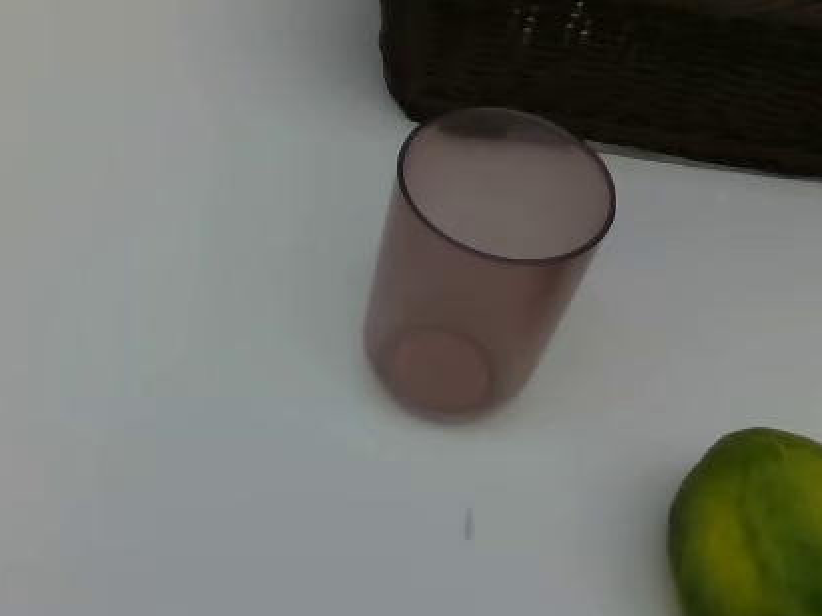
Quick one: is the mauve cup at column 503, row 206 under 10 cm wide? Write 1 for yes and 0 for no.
1

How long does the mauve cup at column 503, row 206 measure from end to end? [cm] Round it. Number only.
11

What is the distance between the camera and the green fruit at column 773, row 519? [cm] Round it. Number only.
36

